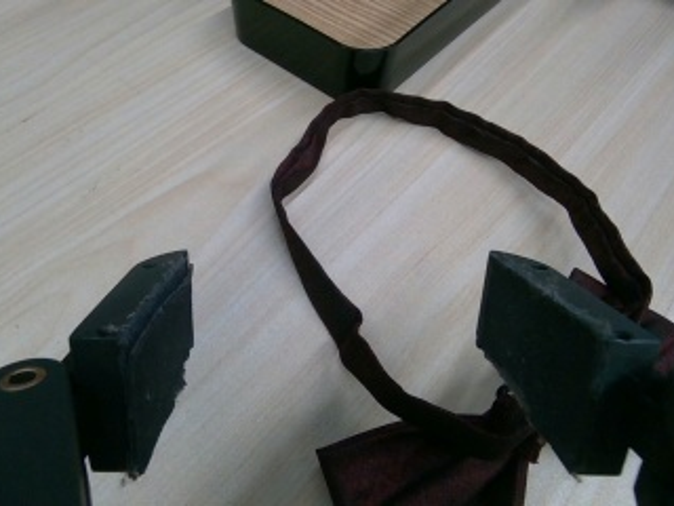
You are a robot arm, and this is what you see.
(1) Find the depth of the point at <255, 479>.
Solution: approximately 13.5 cm
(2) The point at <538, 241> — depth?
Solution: approximately 18.8 cm
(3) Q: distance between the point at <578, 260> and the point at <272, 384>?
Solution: approximately 12.6 cm
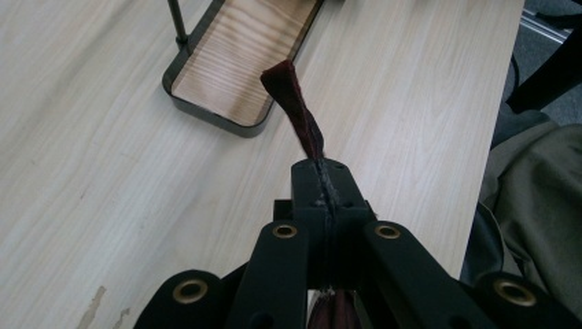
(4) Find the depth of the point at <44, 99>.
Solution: approximately 27.2 cm
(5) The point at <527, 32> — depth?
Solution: approximately 128.5 cm
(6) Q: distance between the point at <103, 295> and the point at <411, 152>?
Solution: approximately 30.7 cm
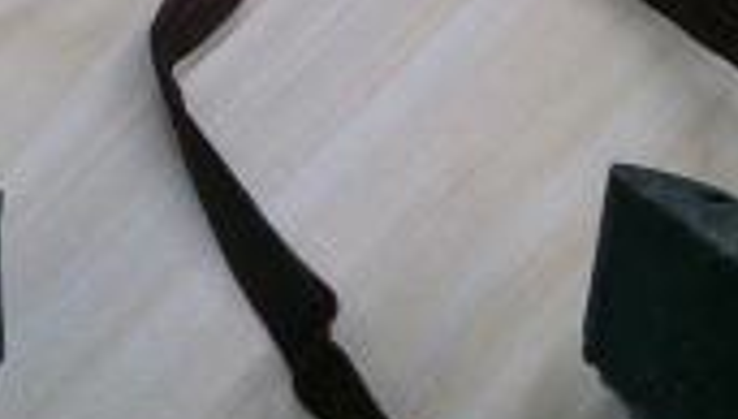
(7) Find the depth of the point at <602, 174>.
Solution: approximately 18.8 cm
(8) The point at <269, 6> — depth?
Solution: approximately 19.6 cm
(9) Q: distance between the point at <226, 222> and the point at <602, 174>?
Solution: approximately 7.3 cm
